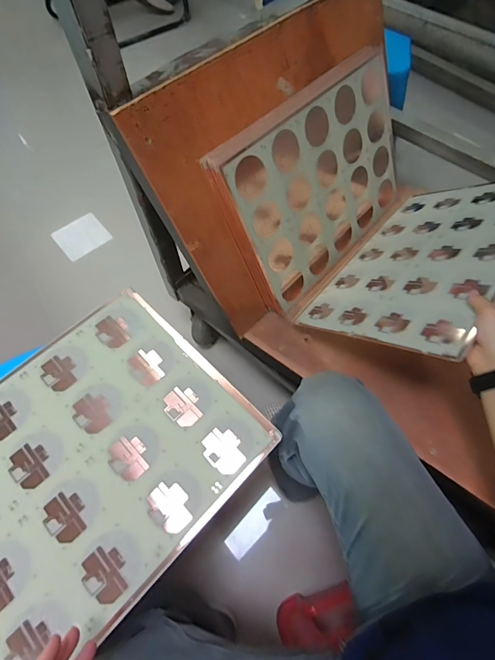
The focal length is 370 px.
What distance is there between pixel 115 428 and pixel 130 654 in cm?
23.0

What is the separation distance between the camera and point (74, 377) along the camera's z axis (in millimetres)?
532

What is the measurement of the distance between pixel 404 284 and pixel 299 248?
0.215 meters

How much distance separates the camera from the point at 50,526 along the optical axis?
0.459 meters

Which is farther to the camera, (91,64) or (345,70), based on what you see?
(345,70)

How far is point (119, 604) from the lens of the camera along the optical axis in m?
0.425

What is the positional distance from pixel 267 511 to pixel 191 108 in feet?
5.348

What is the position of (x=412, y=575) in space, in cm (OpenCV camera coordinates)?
(20.3, 29.4, 45.2)

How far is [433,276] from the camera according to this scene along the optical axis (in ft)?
1.859

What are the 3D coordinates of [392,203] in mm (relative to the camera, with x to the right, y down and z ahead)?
(355, -310, 847)

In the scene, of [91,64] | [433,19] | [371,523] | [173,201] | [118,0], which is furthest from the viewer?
[118,0]

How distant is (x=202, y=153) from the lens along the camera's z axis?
54.4 centimetres

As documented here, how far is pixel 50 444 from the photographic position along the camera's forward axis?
0.498 m

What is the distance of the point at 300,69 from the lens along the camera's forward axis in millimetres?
589

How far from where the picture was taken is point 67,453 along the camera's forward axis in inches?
19.36

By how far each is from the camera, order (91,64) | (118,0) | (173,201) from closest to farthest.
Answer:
(91,64) < (173,201) < (118,0)

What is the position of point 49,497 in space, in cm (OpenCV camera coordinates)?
(-23.0, 19.5, 47.3)

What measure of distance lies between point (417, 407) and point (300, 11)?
2.203 feet

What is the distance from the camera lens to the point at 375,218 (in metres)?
0.831

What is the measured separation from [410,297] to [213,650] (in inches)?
20.75

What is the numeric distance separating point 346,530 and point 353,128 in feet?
2.258

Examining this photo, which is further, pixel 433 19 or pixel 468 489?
pixel 433 19

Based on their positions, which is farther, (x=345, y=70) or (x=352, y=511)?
(x=345, y=70)
